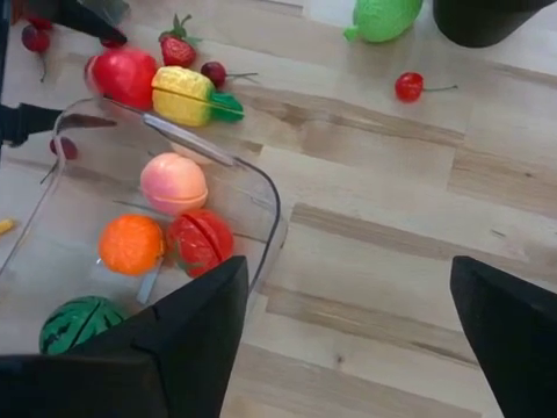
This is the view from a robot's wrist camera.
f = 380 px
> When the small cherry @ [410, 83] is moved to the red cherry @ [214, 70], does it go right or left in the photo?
left
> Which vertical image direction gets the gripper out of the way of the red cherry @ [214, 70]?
down
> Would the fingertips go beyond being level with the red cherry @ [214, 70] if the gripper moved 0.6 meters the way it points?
Yes
